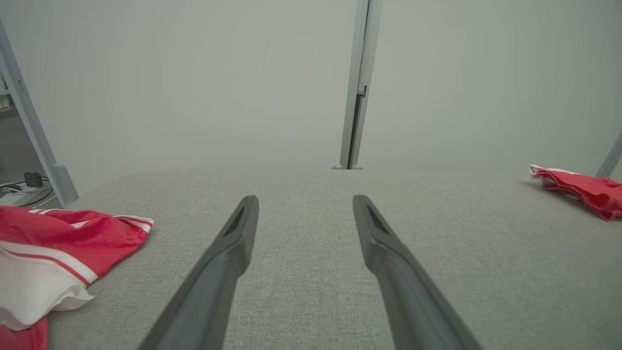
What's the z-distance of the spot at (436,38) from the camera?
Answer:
26.8 inches
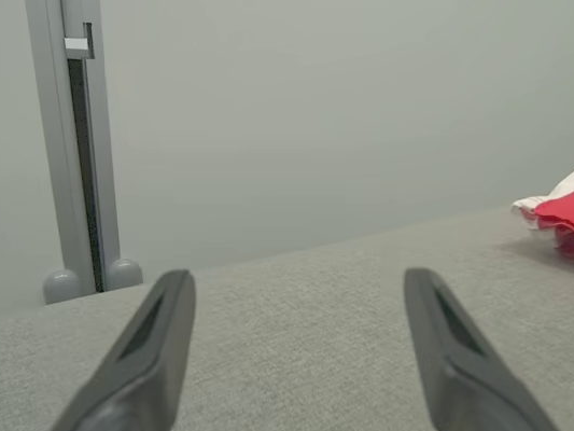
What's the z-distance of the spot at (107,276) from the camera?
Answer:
25.1 inches
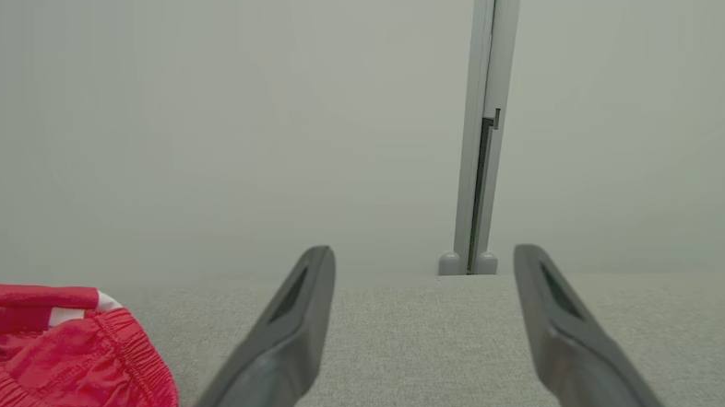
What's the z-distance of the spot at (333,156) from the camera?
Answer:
29.7 inches
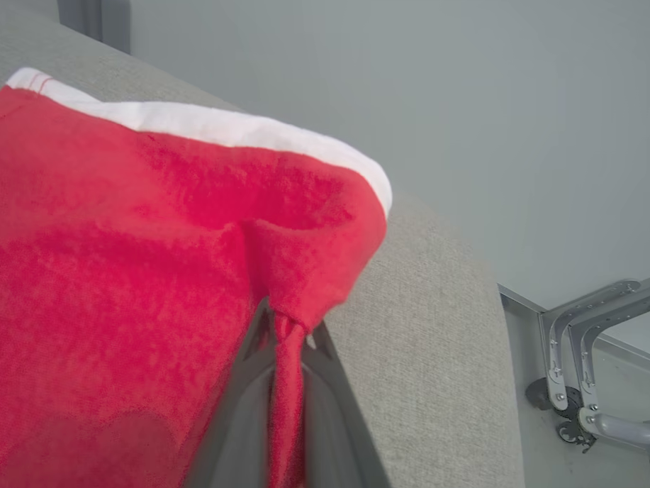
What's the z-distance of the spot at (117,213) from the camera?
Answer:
5.3 inches
